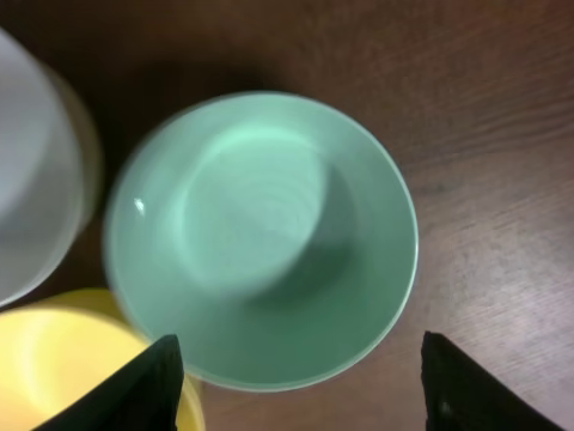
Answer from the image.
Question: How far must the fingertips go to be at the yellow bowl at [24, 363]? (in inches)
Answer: Roughly 7.4 inches.

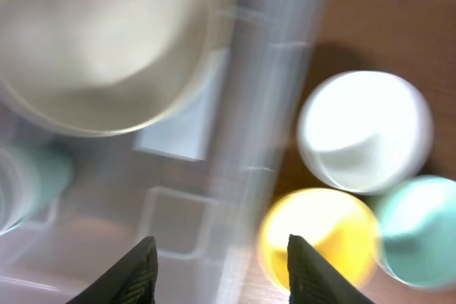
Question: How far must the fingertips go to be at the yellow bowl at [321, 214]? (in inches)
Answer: Roughly 10.3 inches.

